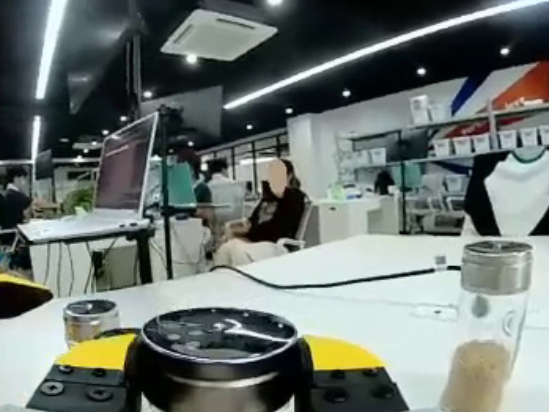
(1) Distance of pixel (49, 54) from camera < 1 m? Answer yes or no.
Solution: No
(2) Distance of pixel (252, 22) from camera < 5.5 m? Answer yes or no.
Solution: Yes
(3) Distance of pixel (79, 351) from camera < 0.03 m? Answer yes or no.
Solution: No
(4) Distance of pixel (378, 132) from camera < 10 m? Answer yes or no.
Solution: Yes
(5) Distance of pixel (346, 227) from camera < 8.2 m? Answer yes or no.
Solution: Yes
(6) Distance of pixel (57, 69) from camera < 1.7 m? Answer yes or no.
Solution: No
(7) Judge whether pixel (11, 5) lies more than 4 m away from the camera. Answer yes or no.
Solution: No
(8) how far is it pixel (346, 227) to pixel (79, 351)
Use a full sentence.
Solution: The actual distance between pixel (346, 227) and pixel (79, 351) is close to 3.51 m.
